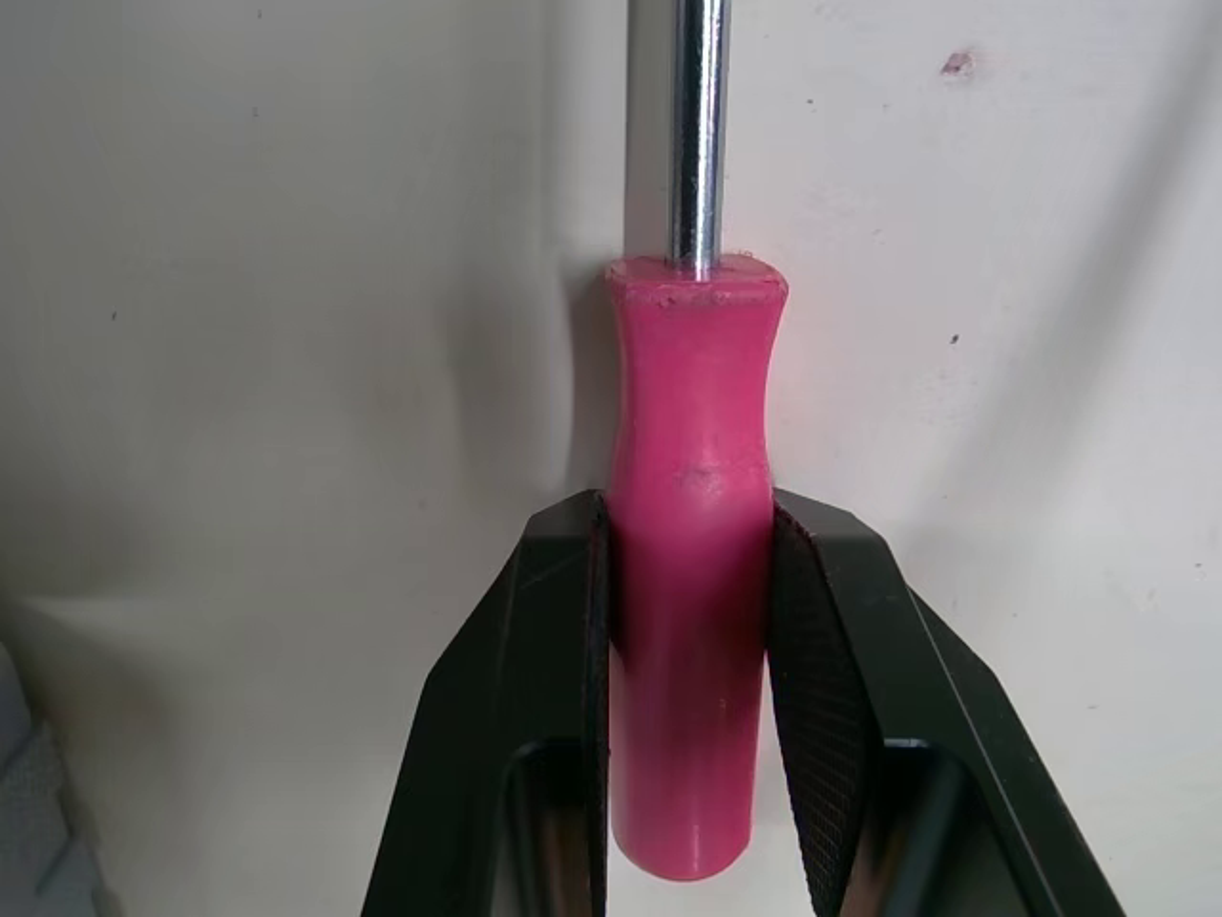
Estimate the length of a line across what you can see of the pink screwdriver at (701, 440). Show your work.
Actual size ≈ 1.7 cm
Edge pixels: (617, 440), (764, 440)
Size in the image = 764 - 617 = 147 px
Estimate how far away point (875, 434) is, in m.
0.099
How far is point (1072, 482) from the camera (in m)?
0.103
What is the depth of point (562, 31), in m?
0.075
